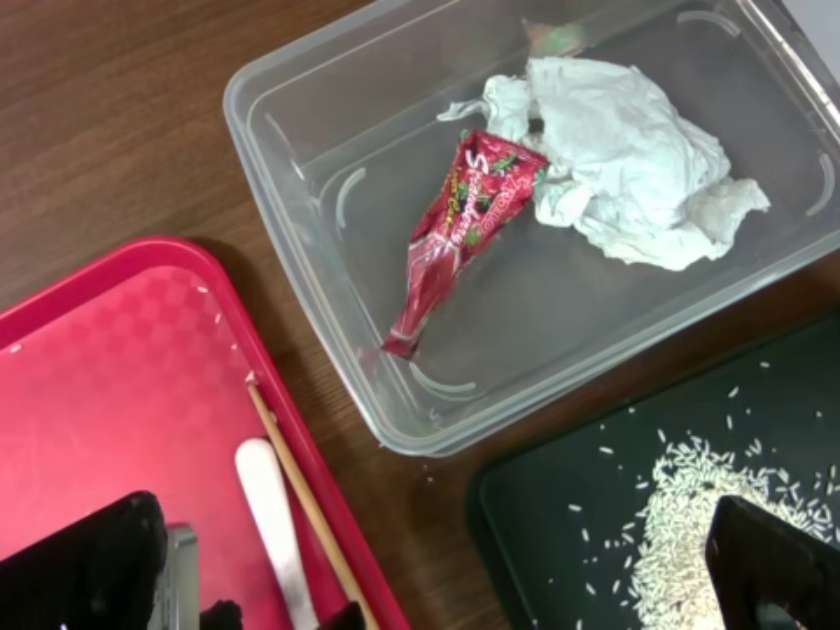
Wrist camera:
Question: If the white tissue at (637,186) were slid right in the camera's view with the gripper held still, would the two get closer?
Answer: no

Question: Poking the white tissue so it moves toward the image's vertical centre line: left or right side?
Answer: right

